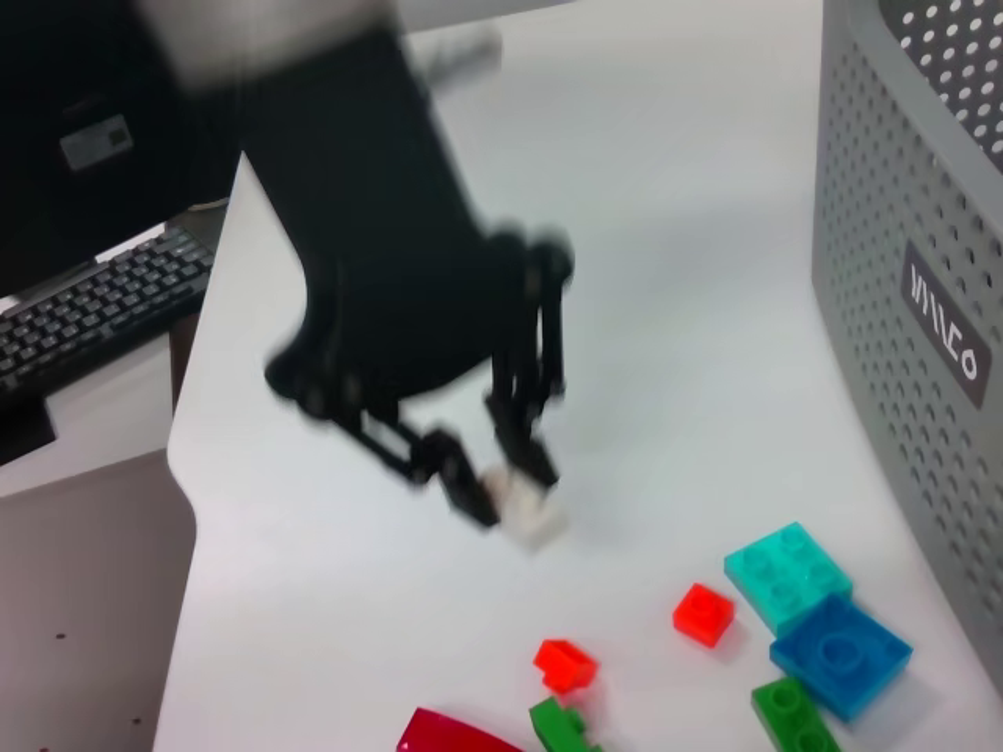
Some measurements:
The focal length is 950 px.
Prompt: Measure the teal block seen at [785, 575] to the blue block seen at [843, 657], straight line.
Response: 3 centimeters

